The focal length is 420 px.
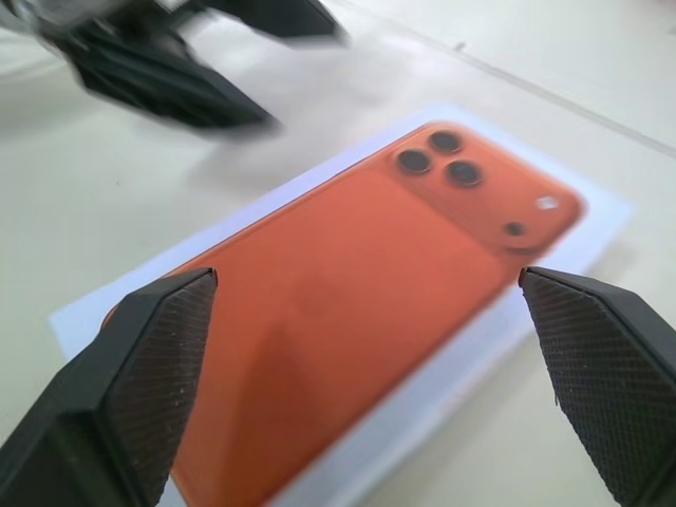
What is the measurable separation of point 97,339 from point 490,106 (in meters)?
0.239

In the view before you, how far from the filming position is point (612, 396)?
2.73 inches

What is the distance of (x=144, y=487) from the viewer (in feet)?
0.205

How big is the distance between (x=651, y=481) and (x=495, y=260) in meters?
0.085

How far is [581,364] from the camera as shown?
0.256ft

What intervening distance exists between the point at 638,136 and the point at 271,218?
20.7 cm

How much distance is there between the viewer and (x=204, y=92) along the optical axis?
0.500 ft

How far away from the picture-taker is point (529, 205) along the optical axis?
0.158 metres

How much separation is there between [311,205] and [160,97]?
2.83 inches

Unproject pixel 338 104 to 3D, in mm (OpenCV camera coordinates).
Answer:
(3, -85, 238)

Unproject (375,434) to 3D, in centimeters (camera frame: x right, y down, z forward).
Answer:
(1.1, 4.8, 10.9)

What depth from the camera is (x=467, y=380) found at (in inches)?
4.72

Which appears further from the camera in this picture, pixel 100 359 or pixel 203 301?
pixel 203 301

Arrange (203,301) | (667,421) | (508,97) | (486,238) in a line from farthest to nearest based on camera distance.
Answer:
(508,97)
(486,238)
(203,301)
(667,421)

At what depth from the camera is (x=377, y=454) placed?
0.355ft

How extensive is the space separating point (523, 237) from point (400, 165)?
5.6 cm

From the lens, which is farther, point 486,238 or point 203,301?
point 486,238

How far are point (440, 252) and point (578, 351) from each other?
0.218 ft

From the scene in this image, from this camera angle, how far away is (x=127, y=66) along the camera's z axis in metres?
0.153

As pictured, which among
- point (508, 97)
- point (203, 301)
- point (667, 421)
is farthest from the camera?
point (508, 97)

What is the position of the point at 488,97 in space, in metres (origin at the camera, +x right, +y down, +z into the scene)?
(0.093, -0.093, 0.247)

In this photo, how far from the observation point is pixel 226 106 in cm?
15.4

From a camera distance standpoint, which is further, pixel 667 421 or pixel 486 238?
pixel 486 238
